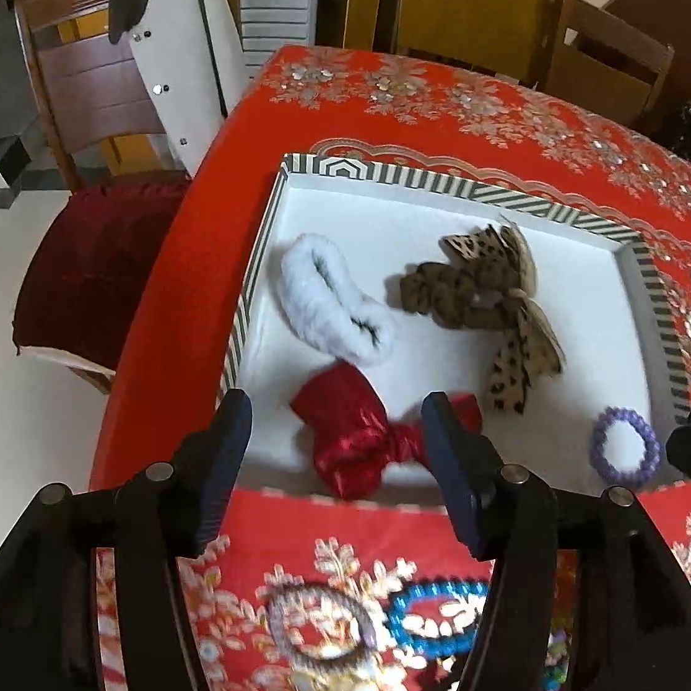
For my depth test, please say which of the white tray near (602, 297) and the fluffy white scrunchie near (330, 314) is the farther object.
Ranking the white tray near (602, 297) and the fluffy white scrunchie near (330, 314) by depth, the farther comes out as the white tray.

The leopard-print bow near (495, 258) is how far from the camera?
The leopard-print bow near (495, 258) has a depth from the camera of 10.3 inches.

Give the true size of the fluffy white scrunchie near (330, 314) along its longest axis.
A ruler laid along the fluffy white scrunchie near (330, 314) would read about 3.0 inches.

What's the camera's distance to the red satin bow near (337, 403)?
Looking through the camera, the red satin bow near (337, 403) is about 7.9 inches away.

